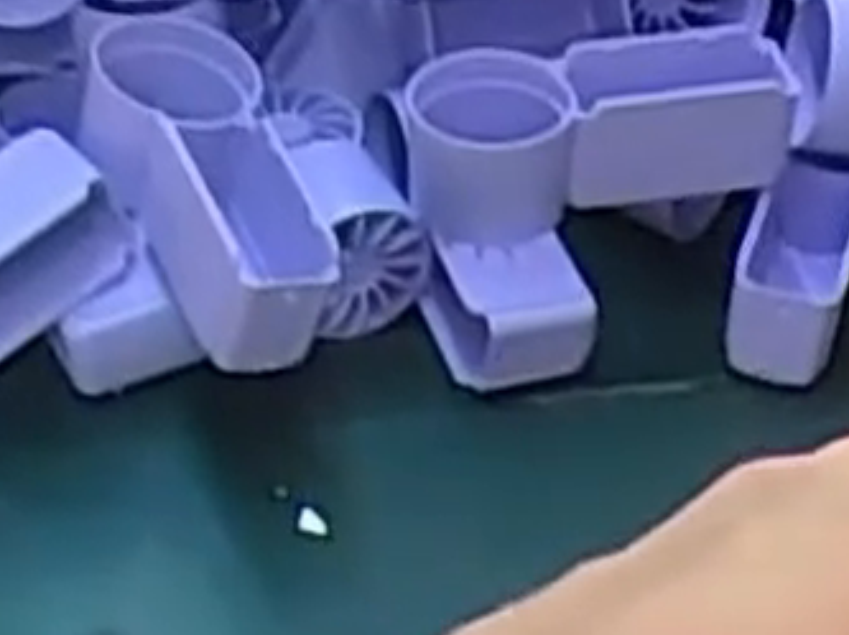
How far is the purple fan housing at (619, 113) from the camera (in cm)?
49.1
